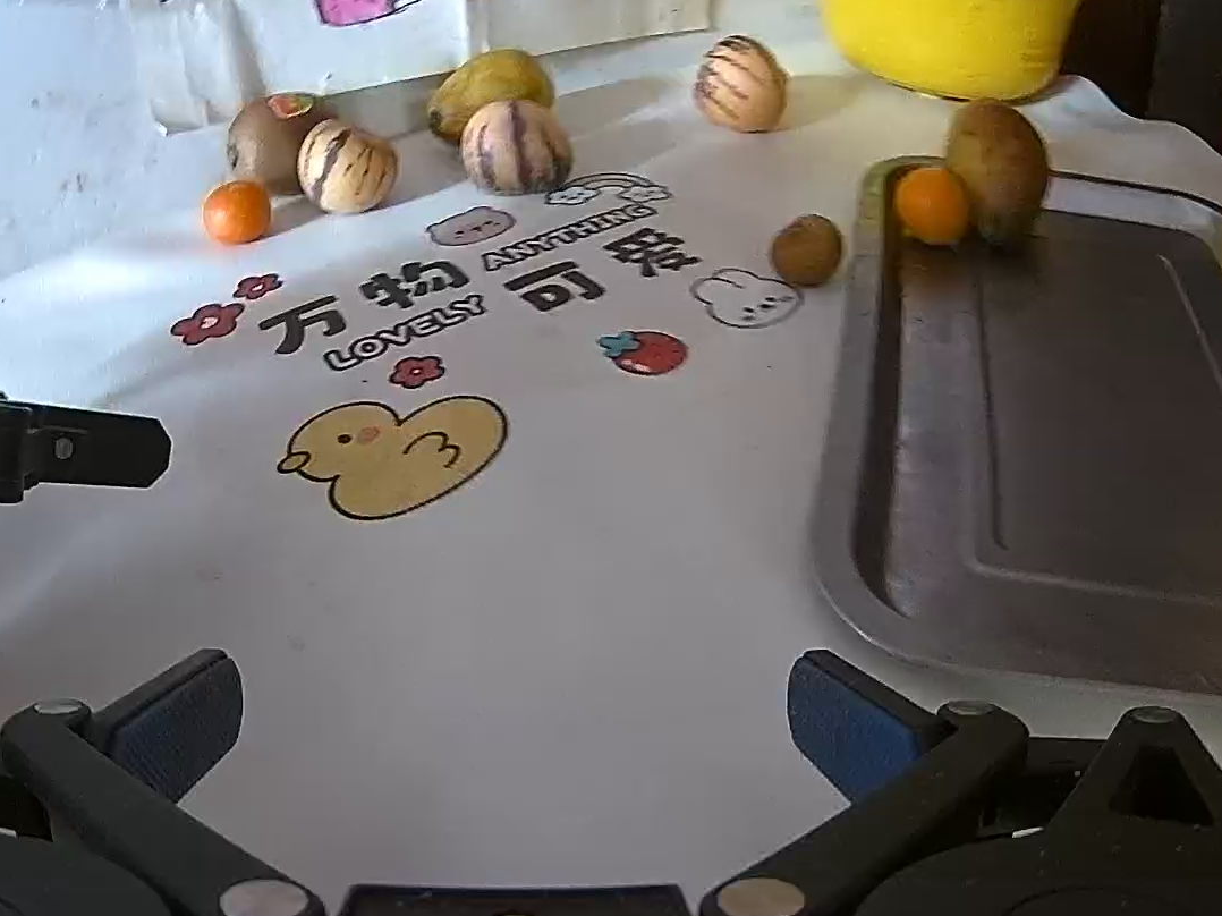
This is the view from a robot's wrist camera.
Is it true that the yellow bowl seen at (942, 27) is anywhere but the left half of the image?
Yes
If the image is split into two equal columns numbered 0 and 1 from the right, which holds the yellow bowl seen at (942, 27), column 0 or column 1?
Column 0
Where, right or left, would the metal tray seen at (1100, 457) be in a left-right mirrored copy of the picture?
Left
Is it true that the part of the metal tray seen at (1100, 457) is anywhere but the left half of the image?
Yes
